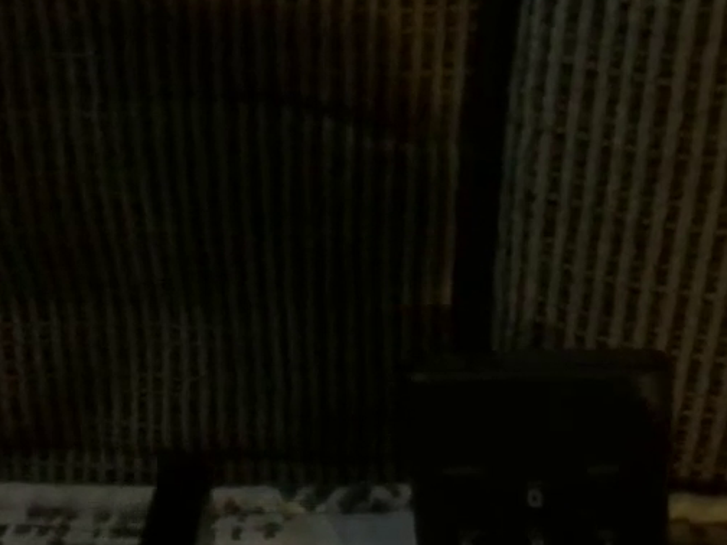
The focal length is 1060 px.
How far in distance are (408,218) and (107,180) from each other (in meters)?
0.075

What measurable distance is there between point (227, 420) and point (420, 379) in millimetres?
101

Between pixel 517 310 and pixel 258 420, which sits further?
pixel 258 420

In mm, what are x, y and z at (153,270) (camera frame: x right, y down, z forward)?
(-55, 0, 274)

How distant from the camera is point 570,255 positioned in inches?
9.49

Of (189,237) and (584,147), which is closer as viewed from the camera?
(584,147)

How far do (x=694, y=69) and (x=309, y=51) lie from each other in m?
0.083

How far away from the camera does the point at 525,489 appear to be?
0.196m

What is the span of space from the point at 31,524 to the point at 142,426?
1.69 inches

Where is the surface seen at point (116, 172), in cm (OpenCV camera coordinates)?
(-6.2, -2.5, 26.3)

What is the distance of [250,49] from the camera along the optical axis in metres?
0.248

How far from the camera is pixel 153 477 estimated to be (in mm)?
289

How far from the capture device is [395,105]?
0.253m

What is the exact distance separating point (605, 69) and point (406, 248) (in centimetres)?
6.6

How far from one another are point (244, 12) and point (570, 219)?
86 millimetres

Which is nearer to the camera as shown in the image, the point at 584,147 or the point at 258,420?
the point at 584,147

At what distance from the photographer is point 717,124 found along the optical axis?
0.226 m

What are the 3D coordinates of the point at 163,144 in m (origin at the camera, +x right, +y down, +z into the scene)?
(-0.049, -0.031, 0.258)

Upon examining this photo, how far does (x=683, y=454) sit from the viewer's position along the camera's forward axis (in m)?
0.250

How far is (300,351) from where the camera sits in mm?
276

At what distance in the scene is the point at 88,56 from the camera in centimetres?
25.2
